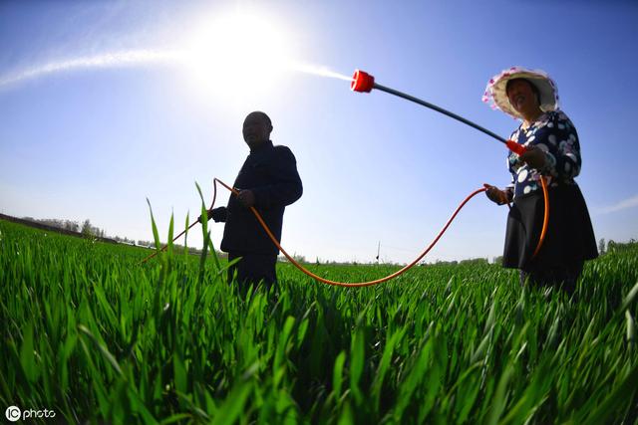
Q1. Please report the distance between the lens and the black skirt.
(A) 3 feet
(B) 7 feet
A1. B

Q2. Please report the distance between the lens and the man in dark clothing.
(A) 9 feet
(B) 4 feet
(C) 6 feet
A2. A

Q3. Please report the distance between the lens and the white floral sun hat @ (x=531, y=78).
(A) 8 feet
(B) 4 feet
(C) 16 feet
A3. A

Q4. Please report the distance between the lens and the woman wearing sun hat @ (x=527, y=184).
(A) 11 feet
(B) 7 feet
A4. B

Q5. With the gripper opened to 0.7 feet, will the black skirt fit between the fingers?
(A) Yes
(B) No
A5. B

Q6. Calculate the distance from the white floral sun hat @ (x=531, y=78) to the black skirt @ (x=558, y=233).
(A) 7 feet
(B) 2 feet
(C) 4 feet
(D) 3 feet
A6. D

